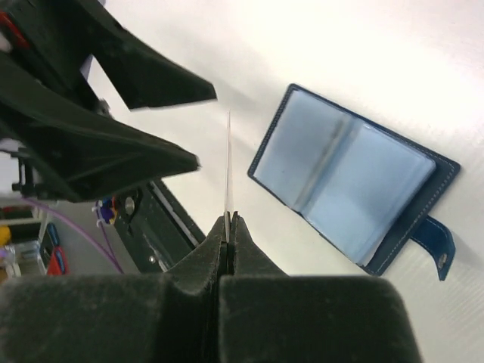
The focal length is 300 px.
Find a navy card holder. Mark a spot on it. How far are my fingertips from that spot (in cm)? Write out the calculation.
Where the fingertips would meet: pixel (231, 222), depth ≈ 14.9 cm
Navy card holder: pixel (361, 183), depth ≈ 23.0 cm
Forward = object depth - fingertip depth = 23.0 - 14.9 = 8.1 cm
Right of the fingertips ≈ 9.7 cm
Down from the fingertips ≈ -1.9 cm
Distance = √(forward² + right² + down²) = √(8.1² + 9.7² + (-1.9)²) = 12.8 cm
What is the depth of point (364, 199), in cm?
22.8
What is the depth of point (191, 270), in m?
0.08
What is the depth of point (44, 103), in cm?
14.4
